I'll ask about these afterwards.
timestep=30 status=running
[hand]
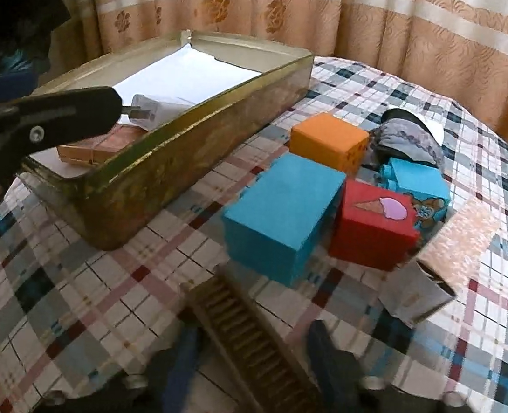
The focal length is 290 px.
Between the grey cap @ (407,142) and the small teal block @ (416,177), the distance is 2.6 centimeters.
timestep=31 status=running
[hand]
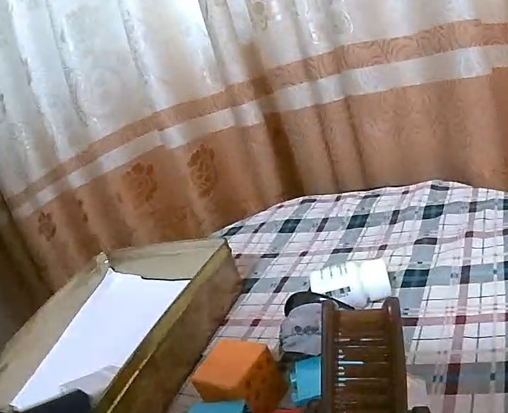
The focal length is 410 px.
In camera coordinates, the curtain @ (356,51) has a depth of 47.0 centimeters.
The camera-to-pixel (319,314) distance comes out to 22.9 centimeters.
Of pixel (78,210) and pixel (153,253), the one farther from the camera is pixel (78,210).
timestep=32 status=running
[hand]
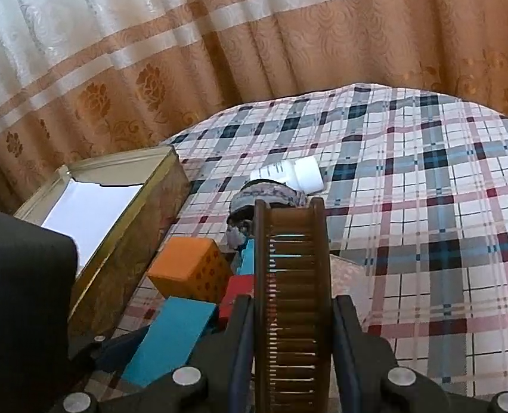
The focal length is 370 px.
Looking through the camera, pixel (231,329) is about 9.9 centimeters away.
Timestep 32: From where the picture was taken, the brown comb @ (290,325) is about 10.8 centimeters away.
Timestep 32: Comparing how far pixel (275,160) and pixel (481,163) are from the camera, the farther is pixel (275,160).
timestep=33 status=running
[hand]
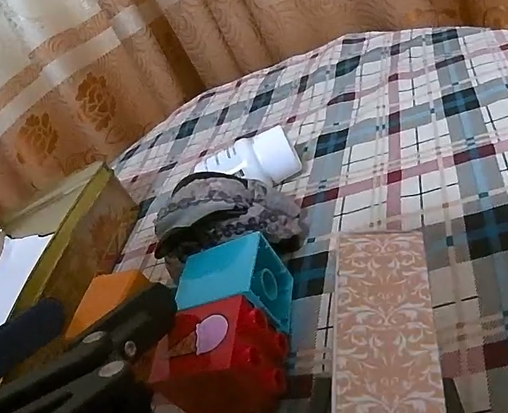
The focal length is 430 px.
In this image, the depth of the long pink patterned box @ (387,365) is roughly 8.8 centimeters.
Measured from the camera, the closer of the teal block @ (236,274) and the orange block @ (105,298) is the teal block.
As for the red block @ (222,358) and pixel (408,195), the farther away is pixel (408,195).
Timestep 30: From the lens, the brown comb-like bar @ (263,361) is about 9.8 centimeters away.
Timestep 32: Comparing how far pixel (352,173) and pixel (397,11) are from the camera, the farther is pixel (397,11).
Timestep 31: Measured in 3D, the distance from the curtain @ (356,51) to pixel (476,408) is 42.1 centimeters.
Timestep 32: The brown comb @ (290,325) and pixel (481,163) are 23.3 centimeters apart.
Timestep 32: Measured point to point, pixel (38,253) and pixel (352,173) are 27.1 centimeters apart.
